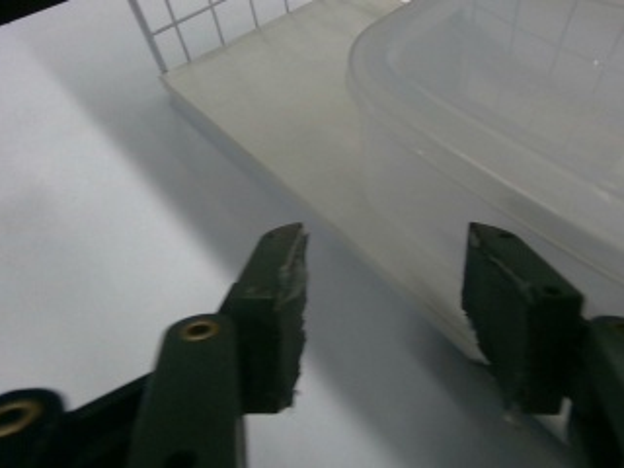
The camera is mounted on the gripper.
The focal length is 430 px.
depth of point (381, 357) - 6.0 inches
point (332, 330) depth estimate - 6.4 inches
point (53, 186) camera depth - 9.0 inches
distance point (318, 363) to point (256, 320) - 3.5 inches
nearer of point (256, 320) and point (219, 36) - point (256, 320)
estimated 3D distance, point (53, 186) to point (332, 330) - 6.6 inches
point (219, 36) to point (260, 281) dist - 10.2 inches
